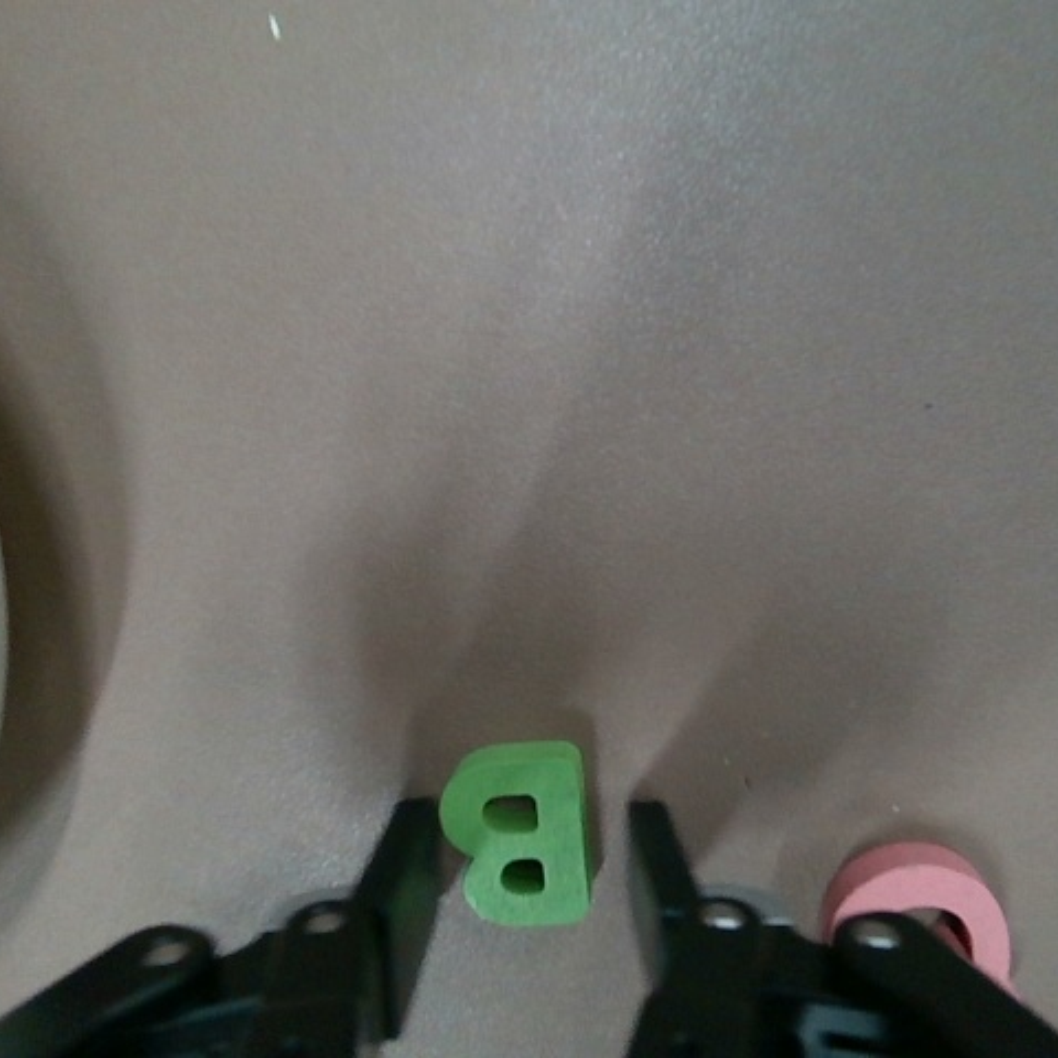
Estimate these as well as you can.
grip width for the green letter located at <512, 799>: 2.4 centimetres
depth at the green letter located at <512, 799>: 15.1 centimetres
